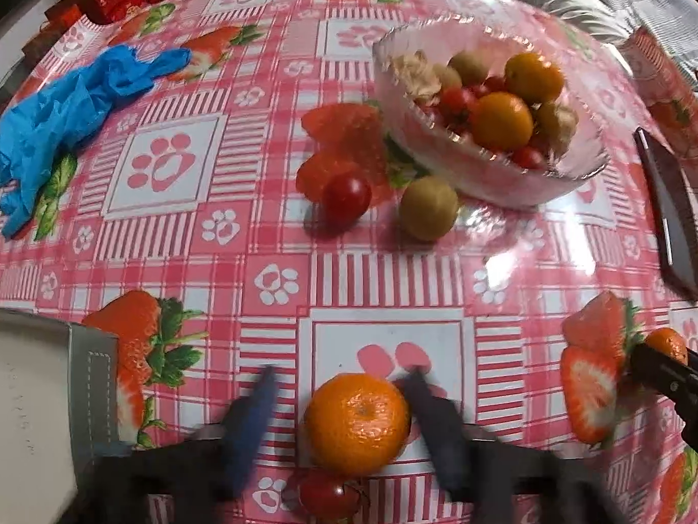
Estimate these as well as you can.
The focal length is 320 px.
Is the cherry tomato seen at x=345, y=196 too wide for gripper fingers that max out at 1 centimetre? Return a boolean. -> true
In the picture, would the kiwi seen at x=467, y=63 be moved right or left to get to the cherry tomato seen at x=345, y=196? -> left
On screen, relative to the cherry tomato seen at x=345, y=196, is the kiwi up or down? -> up
